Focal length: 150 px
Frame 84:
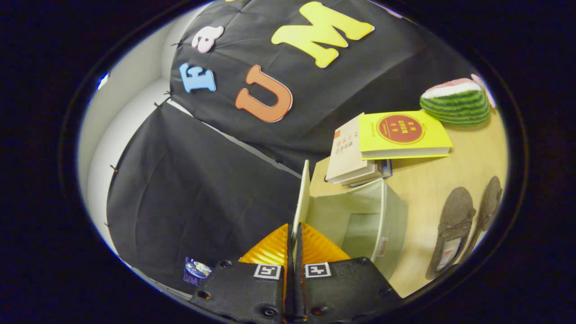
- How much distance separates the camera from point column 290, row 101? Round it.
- ~63 centimetres
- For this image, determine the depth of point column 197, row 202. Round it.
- ~72 centimetres
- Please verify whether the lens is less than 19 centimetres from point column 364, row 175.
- No
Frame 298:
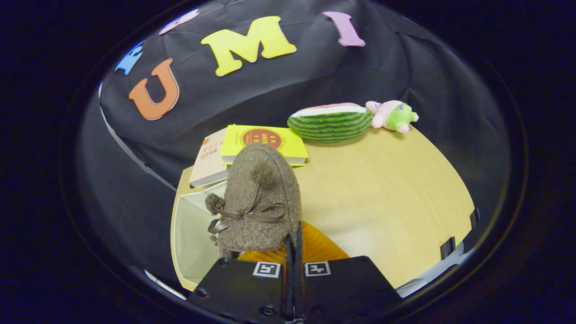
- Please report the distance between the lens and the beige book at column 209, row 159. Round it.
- ~41 centimetres
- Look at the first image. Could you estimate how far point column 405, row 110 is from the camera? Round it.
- ~43 centimetres
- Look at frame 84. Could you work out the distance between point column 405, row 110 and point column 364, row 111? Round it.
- ~20 centimetres
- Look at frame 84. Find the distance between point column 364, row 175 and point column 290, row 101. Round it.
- ~50 centimetres
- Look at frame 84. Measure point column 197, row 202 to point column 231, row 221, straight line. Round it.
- ~25 centimetres
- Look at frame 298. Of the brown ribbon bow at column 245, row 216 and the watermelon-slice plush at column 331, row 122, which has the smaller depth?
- The brown ribbon bow
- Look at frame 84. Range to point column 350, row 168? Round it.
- ~40 centimetres
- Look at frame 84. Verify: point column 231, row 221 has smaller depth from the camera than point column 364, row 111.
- No
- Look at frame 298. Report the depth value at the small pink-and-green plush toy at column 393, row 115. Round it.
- ~39 centimetres
